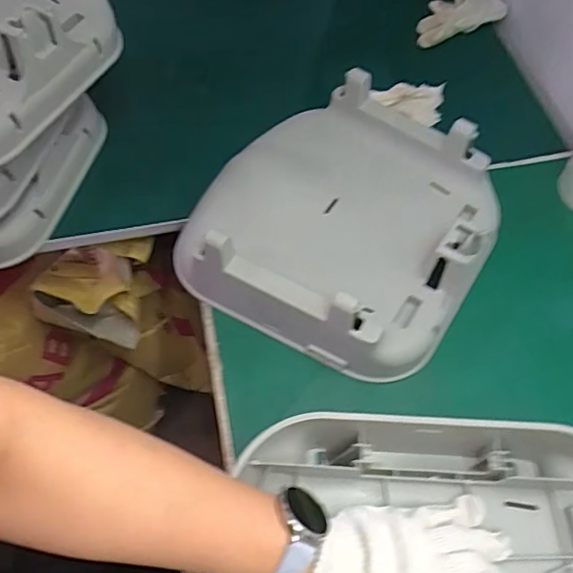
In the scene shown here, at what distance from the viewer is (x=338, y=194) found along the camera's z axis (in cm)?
64.0

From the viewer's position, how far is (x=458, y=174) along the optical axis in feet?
2.05

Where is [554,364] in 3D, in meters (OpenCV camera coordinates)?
(0.285, 0.083, 0.586)

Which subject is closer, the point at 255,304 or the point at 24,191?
the point at 255,304

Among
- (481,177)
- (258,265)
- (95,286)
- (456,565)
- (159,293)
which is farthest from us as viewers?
(159,293)

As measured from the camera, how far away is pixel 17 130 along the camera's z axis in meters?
0.56

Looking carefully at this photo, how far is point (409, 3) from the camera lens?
102.7 cm

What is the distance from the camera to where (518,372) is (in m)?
0.58

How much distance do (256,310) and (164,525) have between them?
288 mm

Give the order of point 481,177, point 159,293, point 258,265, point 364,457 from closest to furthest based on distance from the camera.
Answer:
1. point 364,457
2. point 258,265
3. point 481,177
4. point 159,293

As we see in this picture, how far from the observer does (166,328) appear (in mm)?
1101

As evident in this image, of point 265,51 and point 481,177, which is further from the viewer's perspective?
point 265,51

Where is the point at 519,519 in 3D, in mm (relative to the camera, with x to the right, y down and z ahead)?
(187, 187, 441)

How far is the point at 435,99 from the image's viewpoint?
2.603ft

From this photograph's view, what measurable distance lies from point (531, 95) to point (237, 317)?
59.7 centimetres

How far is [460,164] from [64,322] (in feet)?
2.04

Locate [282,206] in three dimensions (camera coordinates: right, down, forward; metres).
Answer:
(-0.004, -0.091, 0.627)

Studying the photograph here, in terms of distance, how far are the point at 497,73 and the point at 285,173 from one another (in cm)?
43.7

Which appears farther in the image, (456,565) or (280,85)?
(280,85)

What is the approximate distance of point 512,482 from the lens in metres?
0.45

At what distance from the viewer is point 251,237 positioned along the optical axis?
57.6 cm

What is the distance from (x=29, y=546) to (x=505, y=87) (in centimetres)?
86.6

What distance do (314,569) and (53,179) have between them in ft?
1.82
